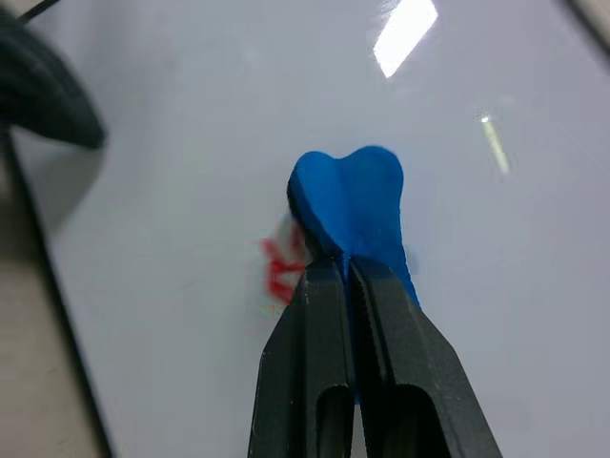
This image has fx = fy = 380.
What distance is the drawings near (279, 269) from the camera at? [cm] 13.0 centimetres.
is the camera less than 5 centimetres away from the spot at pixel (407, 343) No.
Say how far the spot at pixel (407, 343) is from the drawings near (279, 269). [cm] 7.1 centimetres.
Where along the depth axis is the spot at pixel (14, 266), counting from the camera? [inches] 5.8 inches.
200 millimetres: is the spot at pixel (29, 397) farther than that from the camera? No.
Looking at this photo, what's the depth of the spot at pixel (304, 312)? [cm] 7.1 centimetres.
